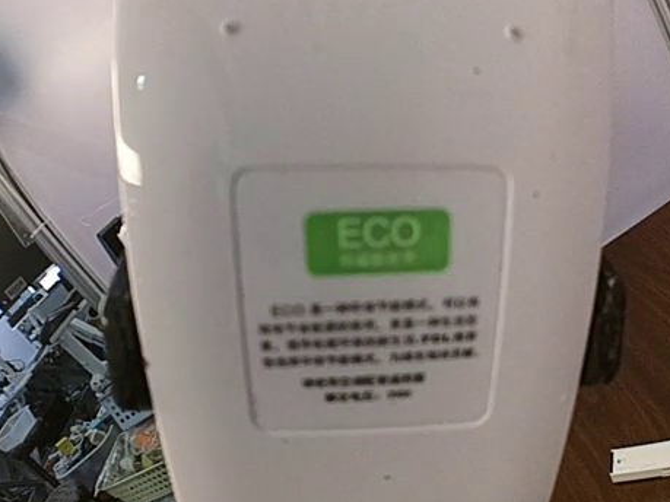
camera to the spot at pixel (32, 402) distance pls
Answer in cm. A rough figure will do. Roughly 289 cm.
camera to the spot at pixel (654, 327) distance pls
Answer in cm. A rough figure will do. Roughly 52 cm.
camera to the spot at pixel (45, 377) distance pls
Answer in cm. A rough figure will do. Roughly 332 cm.
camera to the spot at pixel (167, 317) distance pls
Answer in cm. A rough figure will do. Roughly 5 cm.
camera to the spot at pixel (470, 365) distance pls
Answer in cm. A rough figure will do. Roughly 5 cm.
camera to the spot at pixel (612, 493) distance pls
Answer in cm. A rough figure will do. Roughly 39 cm.
